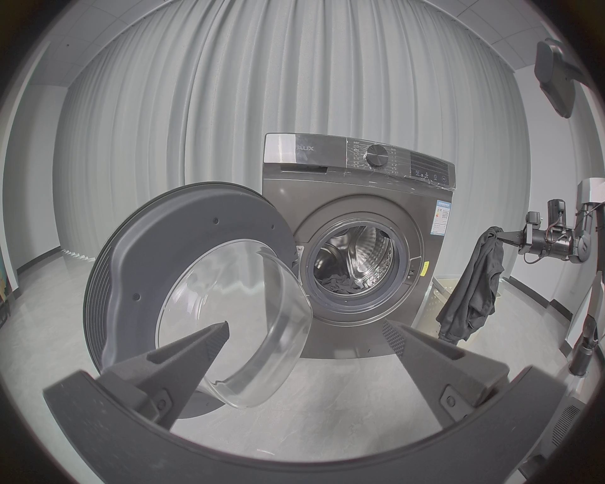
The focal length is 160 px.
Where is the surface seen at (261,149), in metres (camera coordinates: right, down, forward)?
(-0.240, -0.538, 0.878)

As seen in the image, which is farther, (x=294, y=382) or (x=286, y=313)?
(x=294, y=382)

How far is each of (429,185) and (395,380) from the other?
0.769 metres

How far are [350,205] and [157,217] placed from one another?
0.422 metres

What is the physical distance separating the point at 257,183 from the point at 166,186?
629mm

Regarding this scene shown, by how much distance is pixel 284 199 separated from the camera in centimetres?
43.3

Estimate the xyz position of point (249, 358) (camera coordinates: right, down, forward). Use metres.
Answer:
(-0.126, 0.281, 0.330)

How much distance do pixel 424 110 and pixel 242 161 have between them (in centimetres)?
124.7

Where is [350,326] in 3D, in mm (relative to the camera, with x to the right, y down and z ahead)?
(179, 321, 556)

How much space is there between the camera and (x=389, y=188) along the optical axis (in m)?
0.407

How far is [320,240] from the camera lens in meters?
0.467

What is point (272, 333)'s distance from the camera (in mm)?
381

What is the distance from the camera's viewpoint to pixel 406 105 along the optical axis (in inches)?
29.41

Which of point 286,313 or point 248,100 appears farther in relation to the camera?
point 248,100

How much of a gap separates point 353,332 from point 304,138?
0.677m

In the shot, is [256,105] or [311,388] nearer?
[311,388]

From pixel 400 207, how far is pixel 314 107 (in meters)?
0.770

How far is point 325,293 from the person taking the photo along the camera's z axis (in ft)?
1.924

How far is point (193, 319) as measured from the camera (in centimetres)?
18.5

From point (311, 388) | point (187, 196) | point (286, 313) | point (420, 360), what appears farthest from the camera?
point (311, 388)

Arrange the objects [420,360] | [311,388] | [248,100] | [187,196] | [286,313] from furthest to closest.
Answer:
[248,100]
[311,388]
[286,313]
[187,196]
[420,360]

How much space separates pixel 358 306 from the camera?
53.8 cm

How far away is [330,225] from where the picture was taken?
46.0 centimetres
